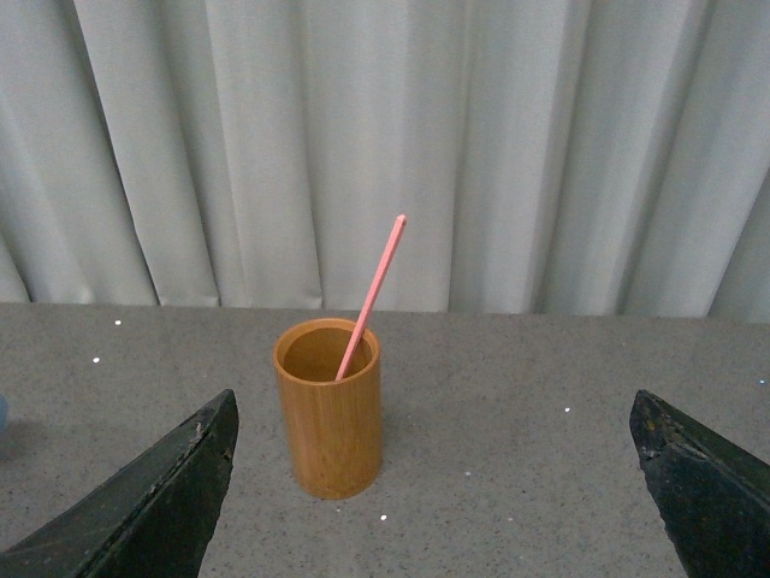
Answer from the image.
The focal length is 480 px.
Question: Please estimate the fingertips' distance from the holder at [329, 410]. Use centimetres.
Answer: 25.6 centimetres

